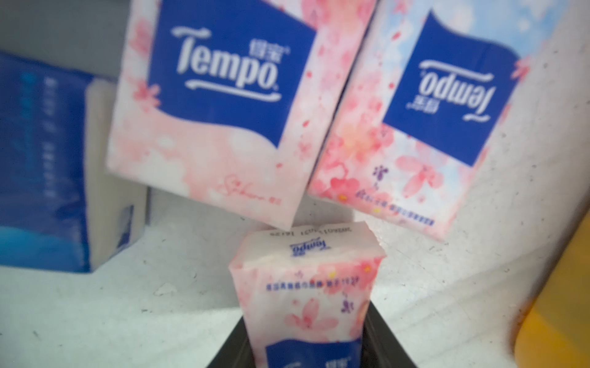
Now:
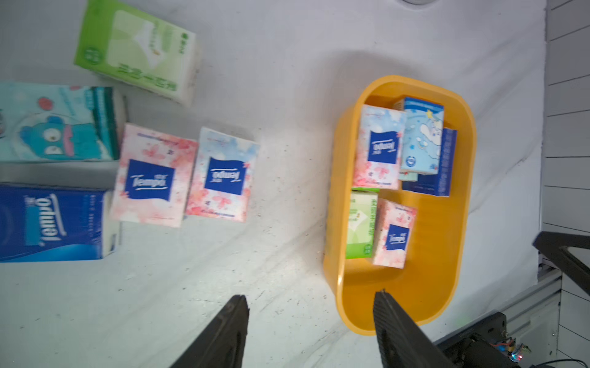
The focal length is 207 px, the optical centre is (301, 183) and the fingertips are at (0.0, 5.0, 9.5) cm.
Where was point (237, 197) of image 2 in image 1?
[461, 170]
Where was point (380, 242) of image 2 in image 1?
out of view
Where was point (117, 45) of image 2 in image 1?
out of view
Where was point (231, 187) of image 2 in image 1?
[458, 136]
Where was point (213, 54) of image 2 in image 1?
out of view
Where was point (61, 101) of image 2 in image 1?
out of view
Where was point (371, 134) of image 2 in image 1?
out of view
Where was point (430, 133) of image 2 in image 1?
out of view
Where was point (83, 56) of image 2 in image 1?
out of view
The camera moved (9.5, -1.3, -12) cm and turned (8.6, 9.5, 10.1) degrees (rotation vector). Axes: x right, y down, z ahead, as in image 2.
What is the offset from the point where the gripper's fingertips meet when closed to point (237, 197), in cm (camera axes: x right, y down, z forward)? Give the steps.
In image 1: (461, 170)
Lens distortion: small
With the camera's turn undone = (461, 170) rotated by (-8.6, -9.5, -10.1) degrees = (410, 179)
Shift in x = 410 - 237 = 173 px
Pixels from centre = 410 - 301 = 109 px
Depth = (focal length * move right - pixels from centre * move ahead) / shift = (207 * 9.5 - 109 * (-12)) / 173 = (1966.5 - (-1308)) / 173 = 3274.5 / 173 = 18.9 cm
Right of the camera ≈ -5.9 cm
Down from the camera ≈ 1.1 cm
From the fingertips = (right, down, depth) - fingertips = (-5.9, 1.1, 18.9) - (0.0, 5.0, 9.5) = (-5.9, -3.9, 9.4) cm
Would the fingertips close on that exact spot? no
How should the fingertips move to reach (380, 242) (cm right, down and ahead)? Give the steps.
In image 1: out of view, so can't triangulate
Estimated depth ≈ 24.2 cm
Right of the camera ≈ 9.1 cm
Down from the camera ≈ 6.5 cm
From the fingertips = (right, down, depth) - fingertips = (9.1, 6.5, 24.2) - (0.0, 5.0, 9.5) = (9.1, 1.5, 14.7) cm
Would the fingertips close on that exact spot? no
